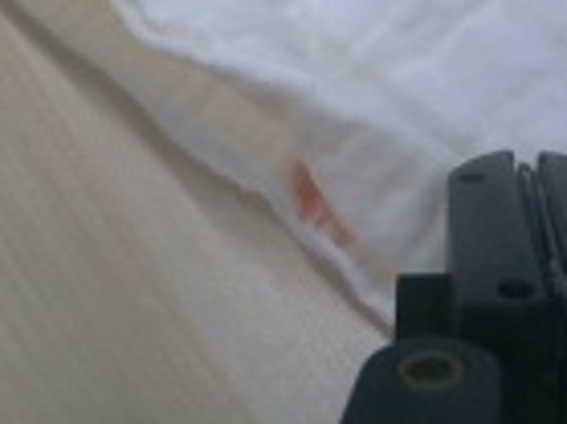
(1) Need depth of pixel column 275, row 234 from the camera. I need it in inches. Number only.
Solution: 4.9
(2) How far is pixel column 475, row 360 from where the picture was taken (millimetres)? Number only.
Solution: 69
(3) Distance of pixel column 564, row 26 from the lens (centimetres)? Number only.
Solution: 11.1
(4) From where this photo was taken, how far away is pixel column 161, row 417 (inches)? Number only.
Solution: 4.7
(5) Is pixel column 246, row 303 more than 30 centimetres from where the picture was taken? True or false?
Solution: False
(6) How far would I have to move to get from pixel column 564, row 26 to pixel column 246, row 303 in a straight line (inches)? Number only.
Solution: 2.2
